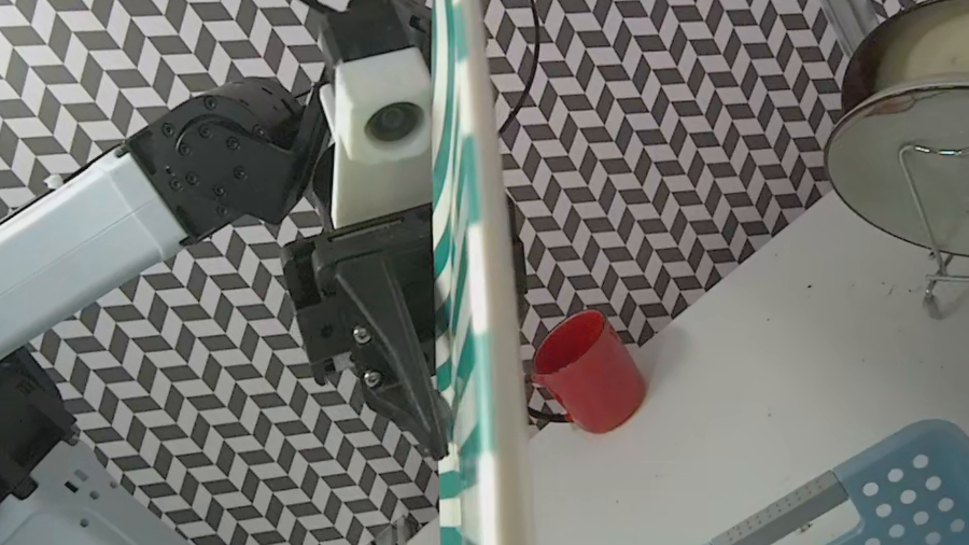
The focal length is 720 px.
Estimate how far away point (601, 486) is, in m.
0.615
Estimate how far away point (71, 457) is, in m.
0.417
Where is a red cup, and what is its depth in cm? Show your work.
Location: (591, 375)
Edge pixels: (559, 402), (623, 344)
Span in pixels = √((623 − 559)² + (402 − 344)²) = 86 px
True span ≈ 7.6 cm
Distance from the camera = focal length × true span ÷ span in pixels = 720 × 7.6 ÷ 86 = 63.6 cm
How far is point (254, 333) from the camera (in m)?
0.743
